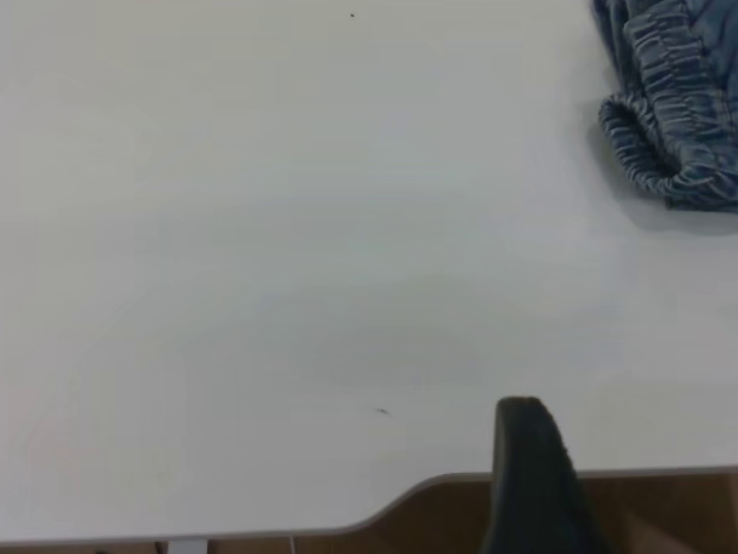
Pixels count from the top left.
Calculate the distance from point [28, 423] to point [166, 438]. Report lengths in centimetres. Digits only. 7.4
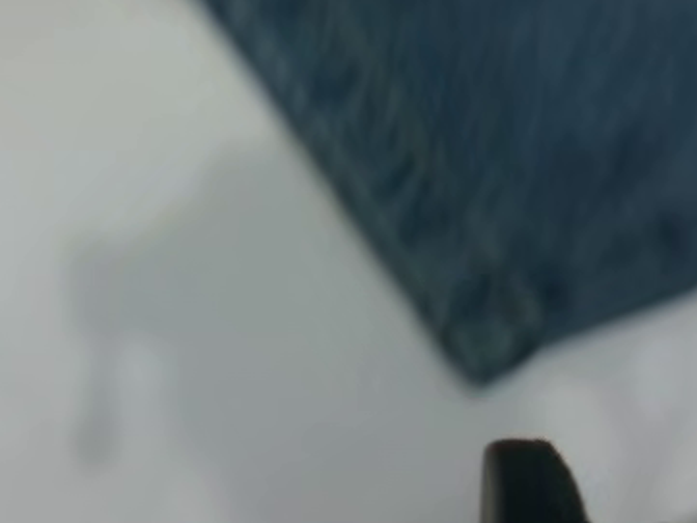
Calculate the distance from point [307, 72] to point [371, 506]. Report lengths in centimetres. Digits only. 9.4
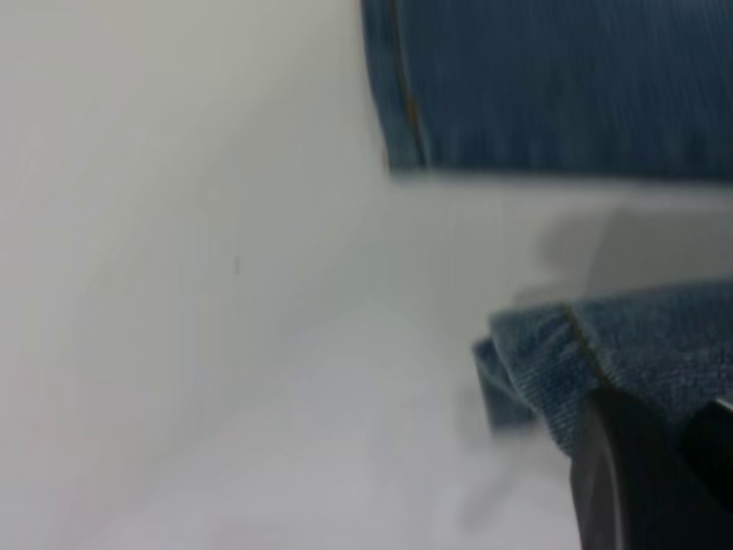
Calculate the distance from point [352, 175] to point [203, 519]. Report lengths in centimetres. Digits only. 16.5
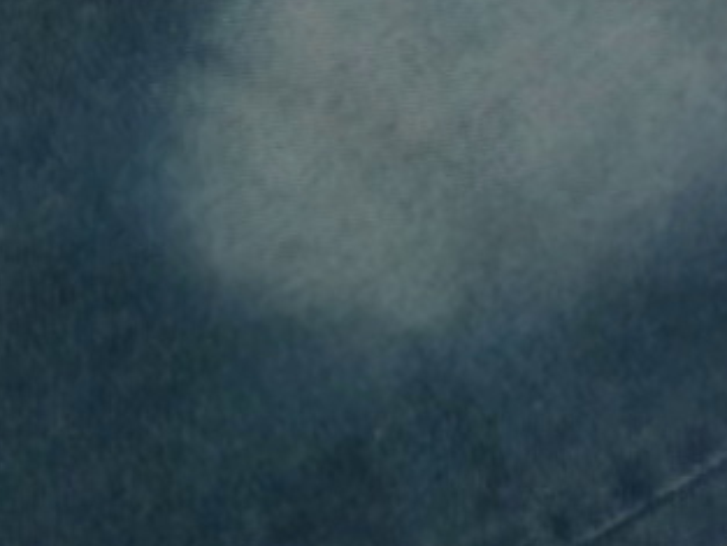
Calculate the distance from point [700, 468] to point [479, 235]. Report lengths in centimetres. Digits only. 6.0
